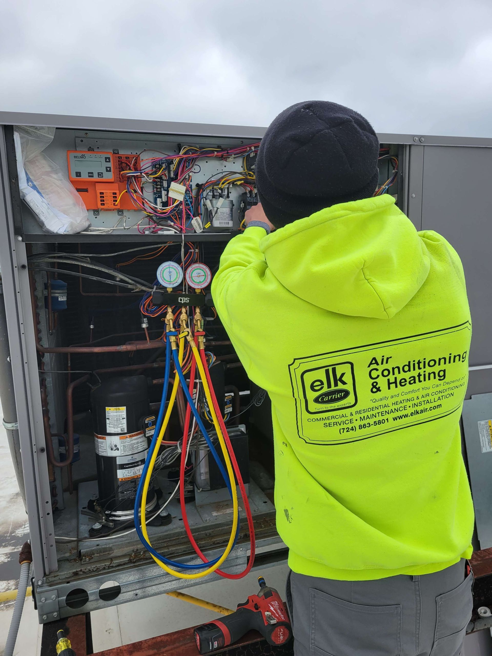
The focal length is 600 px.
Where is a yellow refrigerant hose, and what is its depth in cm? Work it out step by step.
Position in the image: (225, 457)
Edge pixels: (185, 331), (195, 577)
Apparent size = sqrt((195 - 185)^2 + (577 - 331)^2) = 246 px
True size: about 69.0 cm
Depth = focal length * true size / apparent size = 600 * 69.0 / 246 = 168.3 cm
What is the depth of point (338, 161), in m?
1.033
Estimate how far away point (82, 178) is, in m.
1.656
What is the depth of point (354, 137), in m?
1.046
